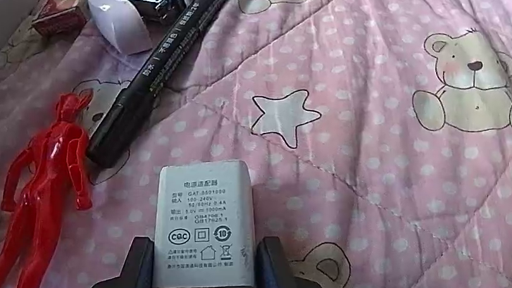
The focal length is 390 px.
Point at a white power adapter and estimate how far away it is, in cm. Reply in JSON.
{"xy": [203, 237], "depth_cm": 11.4}
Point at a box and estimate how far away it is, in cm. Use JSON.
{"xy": [62, 11], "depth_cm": 21.7}
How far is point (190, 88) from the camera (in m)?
0.175
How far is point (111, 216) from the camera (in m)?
0.148
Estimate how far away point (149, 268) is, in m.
0.107
